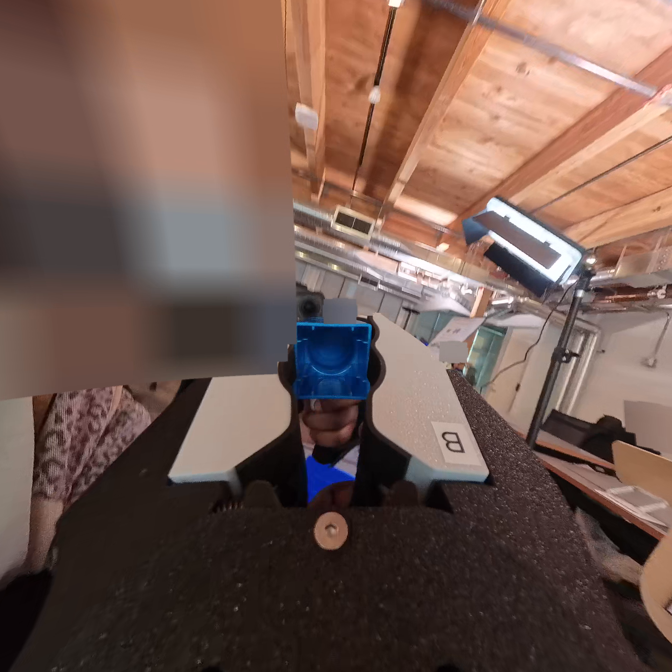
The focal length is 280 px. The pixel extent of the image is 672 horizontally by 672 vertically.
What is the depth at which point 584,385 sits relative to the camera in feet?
16.161

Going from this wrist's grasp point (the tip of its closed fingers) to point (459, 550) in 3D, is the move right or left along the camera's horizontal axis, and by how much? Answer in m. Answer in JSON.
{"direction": "right", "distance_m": 0.023}

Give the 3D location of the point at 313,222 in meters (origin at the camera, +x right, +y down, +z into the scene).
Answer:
(-0.397, -1.974, 4.885)

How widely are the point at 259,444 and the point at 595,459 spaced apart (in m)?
2.927

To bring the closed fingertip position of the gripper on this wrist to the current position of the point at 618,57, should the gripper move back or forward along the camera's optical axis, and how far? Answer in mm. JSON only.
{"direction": "forward", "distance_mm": 1817}

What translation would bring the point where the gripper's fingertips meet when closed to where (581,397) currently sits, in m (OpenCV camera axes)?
(4.288, 1.073, 4.771)

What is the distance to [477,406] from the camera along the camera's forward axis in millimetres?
80

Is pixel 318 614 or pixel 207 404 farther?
pixel 207 404

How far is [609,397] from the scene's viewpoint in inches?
176.22

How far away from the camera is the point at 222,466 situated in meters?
0.064

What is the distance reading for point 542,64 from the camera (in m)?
2.162

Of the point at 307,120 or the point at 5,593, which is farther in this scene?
the point at 307,120

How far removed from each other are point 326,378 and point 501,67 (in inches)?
131.81

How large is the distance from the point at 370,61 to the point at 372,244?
8.202ft

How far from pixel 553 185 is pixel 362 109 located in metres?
2.376

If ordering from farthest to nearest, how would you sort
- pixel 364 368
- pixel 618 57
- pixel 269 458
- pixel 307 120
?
pixel 307 120, pixel 618 57, pixel 364 368, pixel 269 458

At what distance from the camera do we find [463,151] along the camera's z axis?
3.262 metres

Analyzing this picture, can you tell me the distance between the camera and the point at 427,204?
4636 mm

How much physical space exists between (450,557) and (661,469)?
2098mm

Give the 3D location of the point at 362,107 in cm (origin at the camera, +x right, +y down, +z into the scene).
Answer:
(29.4, -254.2, 313.4)

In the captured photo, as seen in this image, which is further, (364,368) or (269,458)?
(364,368)

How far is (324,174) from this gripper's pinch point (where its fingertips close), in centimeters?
541.9

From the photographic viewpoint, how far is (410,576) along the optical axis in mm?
45

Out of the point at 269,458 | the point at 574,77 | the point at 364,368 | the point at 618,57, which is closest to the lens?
the point at 269,458

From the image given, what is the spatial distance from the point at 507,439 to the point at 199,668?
7.2 centimetres

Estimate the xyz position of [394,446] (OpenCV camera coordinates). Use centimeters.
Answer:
(1.4, 2.7, 6.9)

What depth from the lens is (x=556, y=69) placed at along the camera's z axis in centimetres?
215.5
